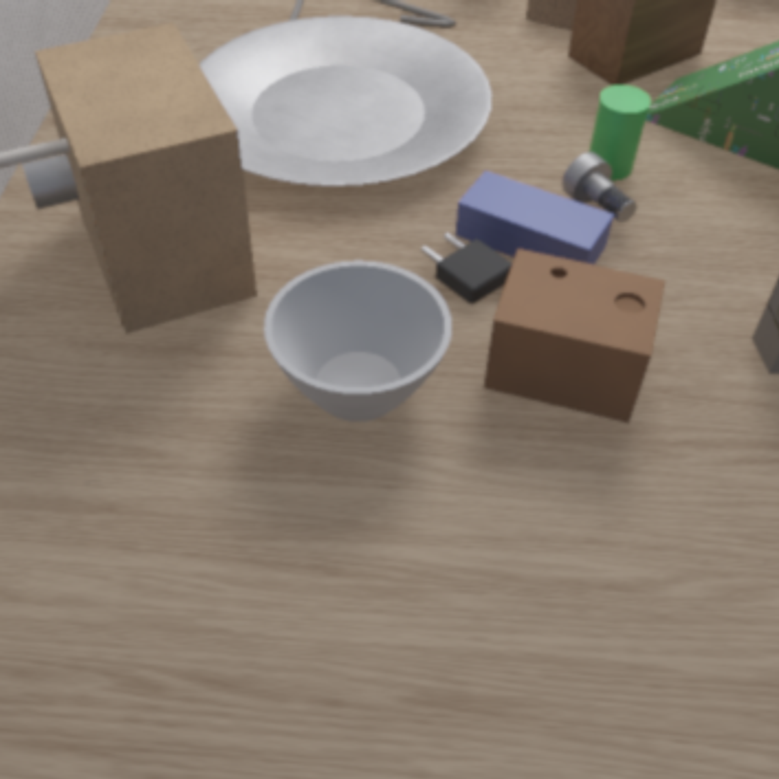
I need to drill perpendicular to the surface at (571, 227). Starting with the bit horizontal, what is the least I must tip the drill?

~89 deg.

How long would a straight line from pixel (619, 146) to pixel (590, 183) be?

~3.8 cm.

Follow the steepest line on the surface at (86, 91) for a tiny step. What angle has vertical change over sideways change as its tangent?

~0 deg.

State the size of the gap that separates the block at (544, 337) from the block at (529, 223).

~4.2 cm.

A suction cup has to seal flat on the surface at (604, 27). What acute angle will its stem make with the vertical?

~90 deg.

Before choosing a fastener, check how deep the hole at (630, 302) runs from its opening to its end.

~0.4 cm.

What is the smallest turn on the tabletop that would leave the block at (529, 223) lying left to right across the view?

~30 deg.

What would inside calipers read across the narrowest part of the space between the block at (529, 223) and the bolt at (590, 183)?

~1.4 cm.

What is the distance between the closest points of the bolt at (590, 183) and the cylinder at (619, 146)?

~0.9 cm.

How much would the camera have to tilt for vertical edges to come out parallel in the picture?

~49 deg.

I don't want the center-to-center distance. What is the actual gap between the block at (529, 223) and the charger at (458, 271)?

~0.9 cm.

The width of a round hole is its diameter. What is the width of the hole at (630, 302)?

~1.6 cm.

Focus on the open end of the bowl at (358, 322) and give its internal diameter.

~8.7 cm.

